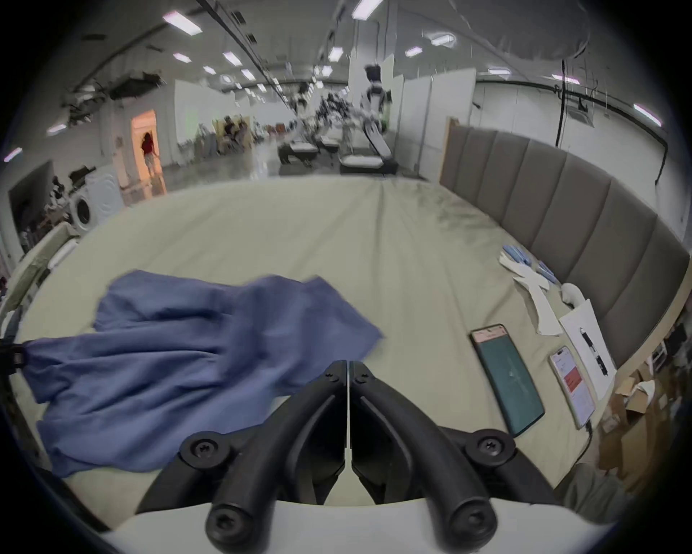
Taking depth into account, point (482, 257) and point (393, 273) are 9.9 inches apart.
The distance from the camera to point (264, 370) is 7.5 inches.
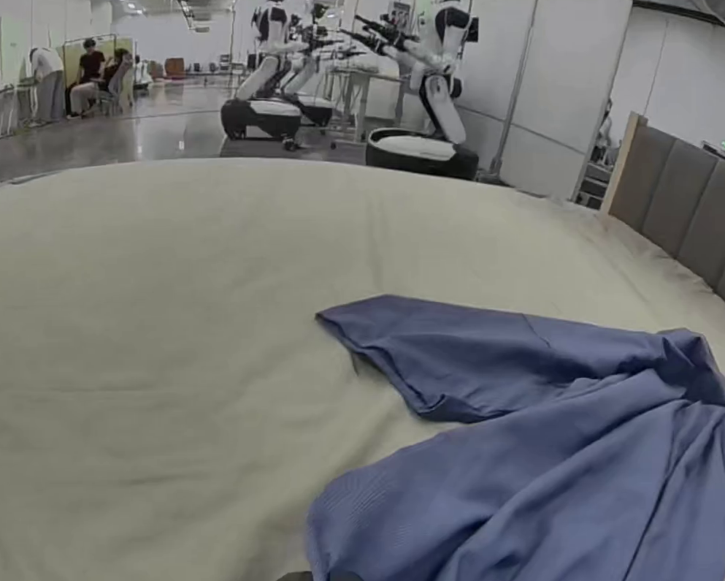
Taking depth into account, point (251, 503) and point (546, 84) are 143.6 inches apart.
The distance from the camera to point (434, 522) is 6.2 inches.
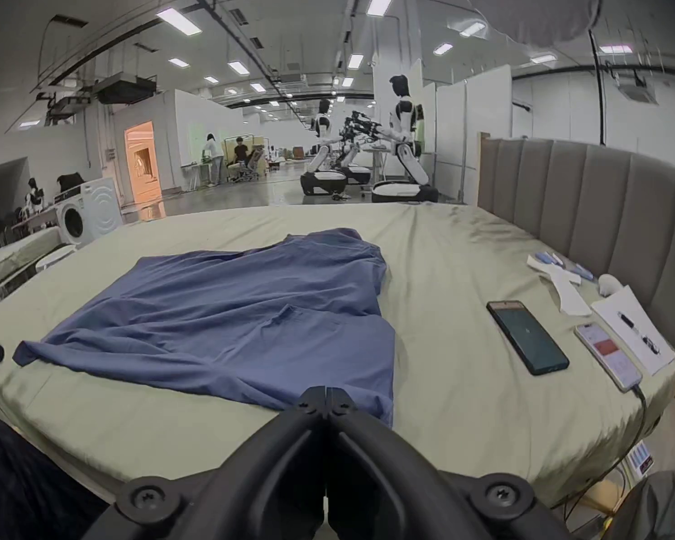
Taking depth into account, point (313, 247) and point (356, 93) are 336.2 inches apart.
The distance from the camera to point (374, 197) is 107.7 inches.
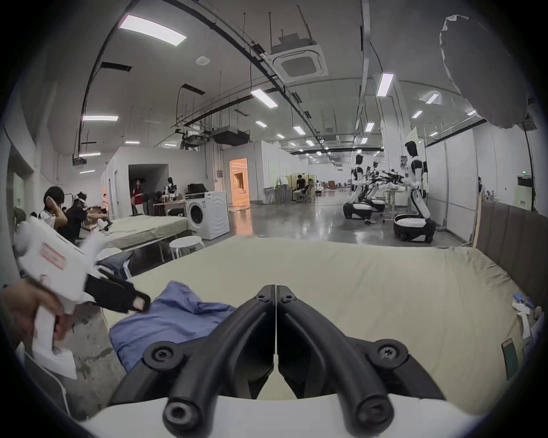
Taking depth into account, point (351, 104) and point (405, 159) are 164.6 inches apart.
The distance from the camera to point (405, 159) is 162.9 inches.
